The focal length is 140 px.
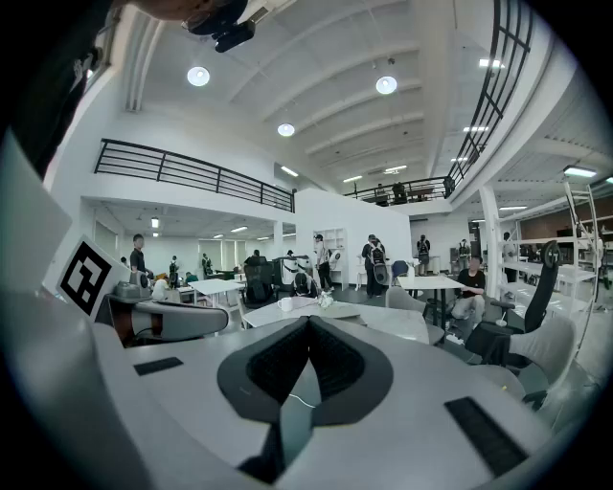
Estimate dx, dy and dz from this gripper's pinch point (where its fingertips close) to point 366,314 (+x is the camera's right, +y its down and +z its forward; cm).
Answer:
(41.4, 44.2, 82.3)

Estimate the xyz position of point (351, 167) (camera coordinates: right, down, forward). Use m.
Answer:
(2.320, -4.254, 7.265)

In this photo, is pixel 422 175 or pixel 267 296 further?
pixel 422 175

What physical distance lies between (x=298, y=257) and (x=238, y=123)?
5114 millimetres

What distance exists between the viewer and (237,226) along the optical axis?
5.35 m

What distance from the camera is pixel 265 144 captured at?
471.9 cm

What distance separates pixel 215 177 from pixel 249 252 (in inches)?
184.60

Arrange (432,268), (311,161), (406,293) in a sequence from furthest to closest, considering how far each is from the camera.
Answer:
(311,161), (432,268), (406,293)

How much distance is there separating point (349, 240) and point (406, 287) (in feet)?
10.23

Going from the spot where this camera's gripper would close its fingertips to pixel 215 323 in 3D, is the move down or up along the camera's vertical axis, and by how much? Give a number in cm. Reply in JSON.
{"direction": "down", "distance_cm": 4.2}

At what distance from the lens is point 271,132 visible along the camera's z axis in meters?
4.83

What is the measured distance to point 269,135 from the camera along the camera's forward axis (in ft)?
15.67

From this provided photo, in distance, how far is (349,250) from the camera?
4417 mm

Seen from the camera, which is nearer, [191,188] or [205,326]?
[205,326]

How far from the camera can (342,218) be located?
4516 millimetres

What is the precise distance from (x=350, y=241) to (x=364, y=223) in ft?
2.33

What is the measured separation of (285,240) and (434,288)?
594.2 cm

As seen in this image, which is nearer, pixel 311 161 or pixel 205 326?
pixel 205 326

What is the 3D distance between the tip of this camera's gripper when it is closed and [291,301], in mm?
1117

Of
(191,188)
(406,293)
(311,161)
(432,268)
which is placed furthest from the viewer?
(311,161)

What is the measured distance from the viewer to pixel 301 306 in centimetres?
118.1

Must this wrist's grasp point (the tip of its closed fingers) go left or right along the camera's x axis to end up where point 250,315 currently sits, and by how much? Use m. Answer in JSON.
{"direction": "left", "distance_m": 0.452}

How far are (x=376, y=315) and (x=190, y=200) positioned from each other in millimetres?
4039

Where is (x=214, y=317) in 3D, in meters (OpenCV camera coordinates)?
(-0.113, 0.086, 0.143)

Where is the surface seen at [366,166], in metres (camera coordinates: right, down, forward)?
(3.125, -4.304, 7.008)

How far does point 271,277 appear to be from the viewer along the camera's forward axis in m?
2.56

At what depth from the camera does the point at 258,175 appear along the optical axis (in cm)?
453.9
